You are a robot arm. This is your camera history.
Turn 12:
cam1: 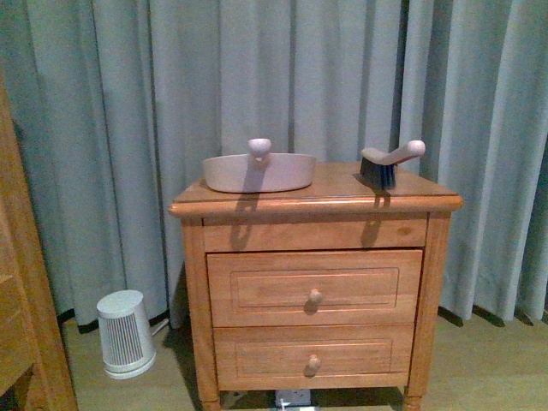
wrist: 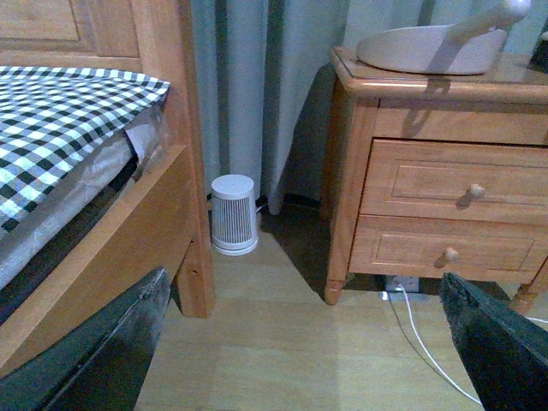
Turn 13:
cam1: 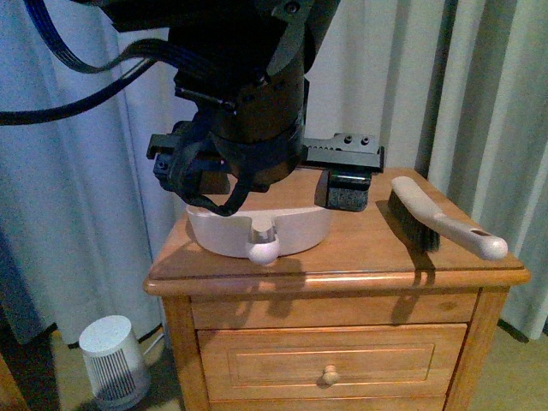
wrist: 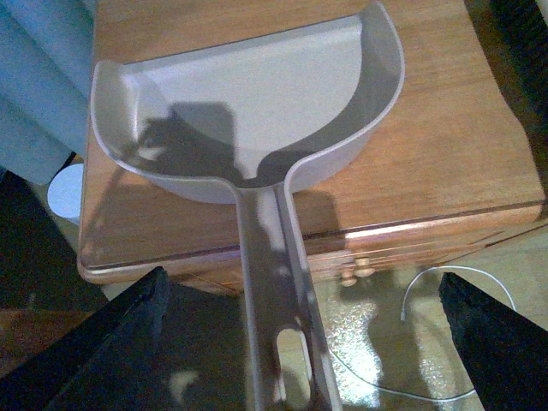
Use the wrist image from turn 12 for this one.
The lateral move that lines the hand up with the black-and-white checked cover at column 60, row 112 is 8.3 inches left.
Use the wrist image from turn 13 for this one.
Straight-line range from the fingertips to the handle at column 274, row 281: 2.6 inches.
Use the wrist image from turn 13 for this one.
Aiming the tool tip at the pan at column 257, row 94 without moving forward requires 0.9 inches left and 0.4 inches up.
